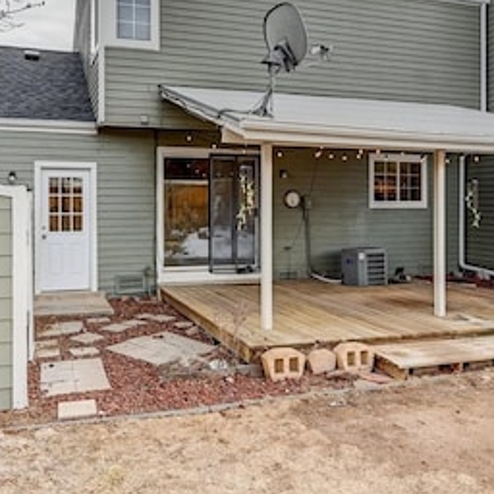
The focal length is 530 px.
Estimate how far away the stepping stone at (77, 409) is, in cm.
402.0
